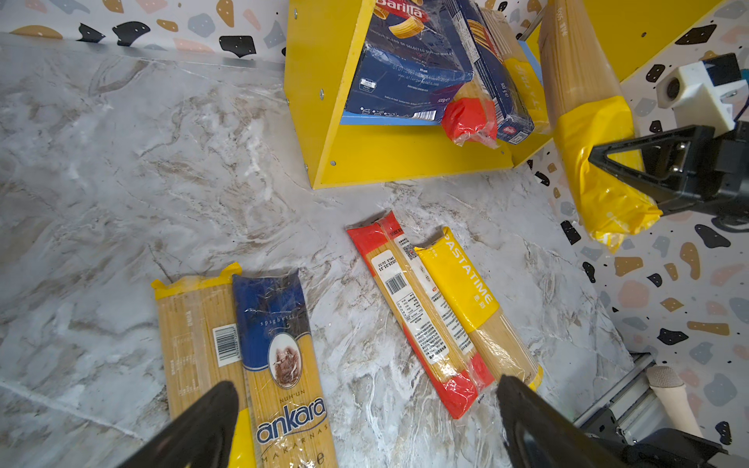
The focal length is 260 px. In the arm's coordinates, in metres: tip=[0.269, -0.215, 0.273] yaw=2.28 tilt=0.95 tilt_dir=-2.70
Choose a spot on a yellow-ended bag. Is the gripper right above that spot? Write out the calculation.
Yellow-ended bag: at (617, 210)
Where the gripper would land: (293, 387)
Offset right in the picture ≈ 0.277 m
Offset up in the picture ≈ 0.148 m
Picture right, in the arm's axes = (cos(yaw), sin(yaw)) = (cos(2.28), sin(2.28)) = (-0.651, 0.759)
Picture up, in the arm's axes = (-sin(yaw), cos(yaw)) = (-0.759, -0.651)
Move = offset right × picture right + offset up × picture up = 0.277 × (-0.651, 0.759) + 0.148 × (-0.759, -0.651) = (-0.293, 0.114) m
New position = tip + move = (0.269, -0.215) + (-0.293, 0.114) = (-0.024, -0.101) m
Length of the move = √((-0.293)² + 0.114²) = 0.314 m
Lined up (within 0.02 m)? 0.314 ≥ 0.02, so no
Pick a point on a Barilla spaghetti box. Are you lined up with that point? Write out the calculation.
Barilla spaghetti box: at (414, 69)
Where the gripper would land: (293, 387)
Offset right in the picture ≈ 0.068 m
Offset up in the picture ≈ 0.273 m
Picture right, in the arm's axes = (cos(yaw), sin(yaw)) = (cos(2.28), sin(2.28)) = (-0.651, 0.759)
Picture up, in the arm's axes = (-sin(yaw), cos(yaw)) = (-0.759, -0.651)
Move = offset right × picture right + offset up × picture up = 0.068 × (-0.651, 0.759) + 0.273 × (-0.759, -0.651) = (-0.251, -0.126) m
New position = tip + move = (0.269, -0.215) + (-0.251, -0.126) = (0.018, -0.341) m
Length of the move = √((-0.251)² + (-0.126)²) = 0.281 m
Lined up (within 0.02 m)? 0.281 ≥ 0.02, so no
